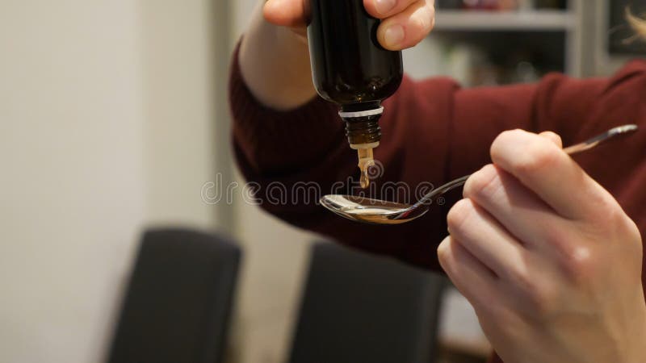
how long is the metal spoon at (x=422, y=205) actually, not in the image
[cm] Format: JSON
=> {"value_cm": 15.9}
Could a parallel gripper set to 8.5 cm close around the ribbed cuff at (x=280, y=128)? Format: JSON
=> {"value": true}
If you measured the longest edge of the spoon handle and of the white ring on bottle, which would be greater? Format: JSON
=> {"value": "spoon handle"}
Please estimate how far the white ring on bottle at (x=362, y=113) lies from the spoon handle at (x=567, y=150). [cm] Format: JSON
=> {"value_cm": 9.0}
